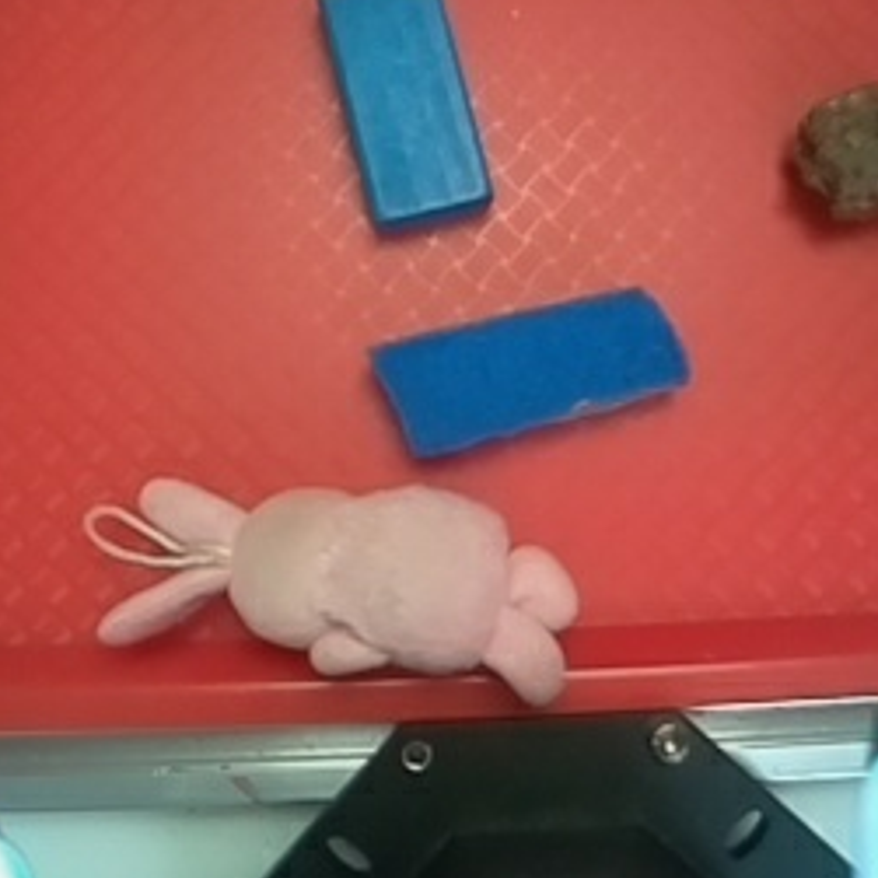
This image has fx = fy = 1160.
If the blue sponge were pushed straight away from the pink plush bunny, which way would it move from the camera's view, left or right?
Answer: right
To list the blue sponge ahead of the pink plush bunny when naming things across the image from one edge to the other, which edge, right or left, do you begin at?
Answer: right
